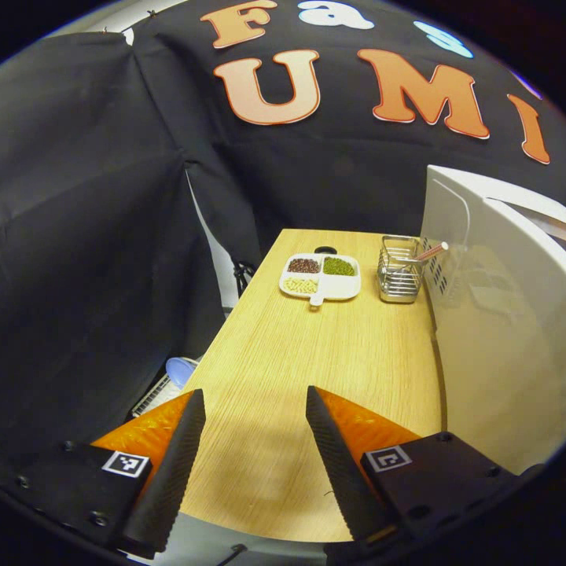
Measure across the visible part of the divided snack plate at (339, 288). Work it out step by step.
Physical size ~ 15.9 cm
Edges: (281, 275), (360, 278)
Apparent size = sqrt((360 - 281)**2 + (278 - 275)**2) = 79 px
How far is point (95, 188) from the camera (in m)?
0.47
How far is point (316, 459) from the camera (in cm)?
20.5
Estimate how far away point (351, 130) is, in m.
0.50
